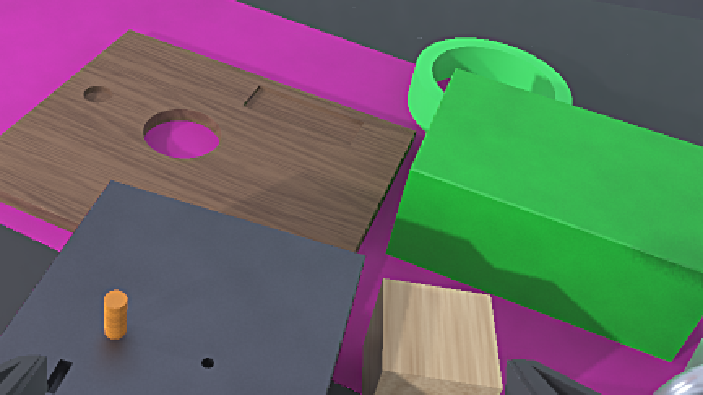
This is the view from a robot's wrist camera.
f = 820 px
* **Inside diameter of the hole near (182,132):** 4 cm
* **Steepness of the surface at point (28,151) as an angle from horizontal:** 0°
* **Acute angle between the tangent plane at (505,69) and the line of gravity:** 0°
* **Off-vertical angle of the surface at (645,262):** 1°
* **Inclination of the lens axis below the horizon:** 42°
